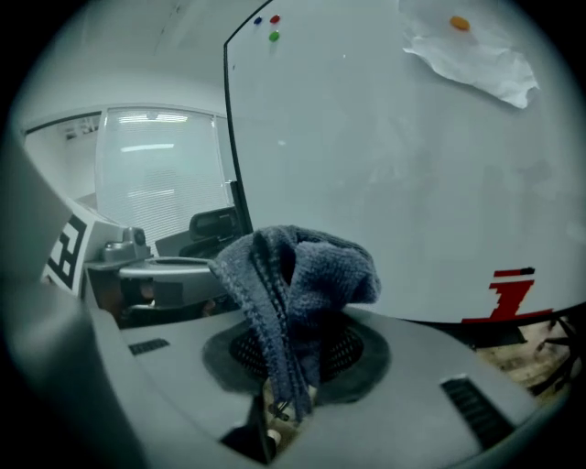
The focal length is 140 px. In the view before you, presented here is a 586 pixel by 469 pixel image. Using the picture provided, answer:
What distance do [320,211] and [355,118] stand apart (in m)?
0.154

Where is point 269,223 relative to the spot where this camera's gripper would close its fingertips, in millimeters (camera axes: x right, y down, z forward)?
(-55, -77, 206)

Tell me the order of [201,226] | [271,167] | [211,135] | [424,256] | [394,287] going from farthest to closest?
1. [211,135]
2. [201,226]
3. [271,167]
4. [394,287]
5. [424,256]

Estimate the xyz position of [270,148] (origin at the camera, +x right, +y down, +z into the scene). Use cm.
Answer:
(-5.3, -17.2, 25.2)

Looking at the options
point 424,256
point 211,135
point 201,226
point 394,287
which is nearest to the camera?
point 424,256

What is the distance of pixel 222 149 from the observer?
1.480 meters

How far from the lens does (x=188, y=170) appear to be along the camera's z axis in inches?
46.41

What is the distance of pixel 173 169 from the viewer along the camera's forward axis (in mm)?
1050

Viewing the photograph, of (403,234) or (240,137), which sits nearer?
(403,234)

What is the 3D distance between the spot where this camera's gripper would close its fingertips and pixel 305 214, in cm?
17.1

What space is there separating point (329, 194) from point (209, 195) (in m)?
1.622

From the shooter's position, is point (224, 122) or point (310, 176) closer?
point (310, 176)

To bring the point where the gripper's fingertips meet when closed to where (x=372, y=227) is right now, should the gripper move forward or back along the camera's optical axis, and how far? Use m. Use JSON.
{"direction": "forward", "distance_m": 0.083}

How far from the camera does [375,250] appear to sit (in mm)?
195

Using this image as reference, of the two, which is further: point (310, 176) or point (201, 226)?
point (201, 226)

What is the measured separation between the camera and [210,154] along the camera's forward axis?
4.471ft

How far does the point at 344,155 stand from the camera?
7.14 inches

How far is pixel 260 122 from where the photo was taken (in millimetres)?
246

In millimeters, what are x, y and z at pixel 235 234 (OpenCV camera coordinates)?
(-365, 8, 791)

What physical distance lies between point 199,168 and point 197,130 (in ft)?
1.580

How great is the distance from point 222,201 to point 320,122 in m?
1.649

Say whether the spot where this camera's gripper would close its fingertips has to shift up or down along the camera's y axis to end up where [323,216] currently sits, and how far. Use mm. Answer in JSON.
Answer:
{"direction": "up", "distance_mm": 82}

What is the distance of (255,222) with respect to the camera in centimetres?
34.2

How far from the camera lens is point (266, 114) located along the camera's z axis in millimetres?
232

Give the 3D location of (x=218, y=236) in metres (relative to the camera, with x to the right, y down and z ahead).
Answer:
(-0.441, 0.018, 0.721)

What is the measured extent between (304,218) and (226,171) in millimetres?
1759

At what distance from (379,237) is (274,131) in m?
0.271
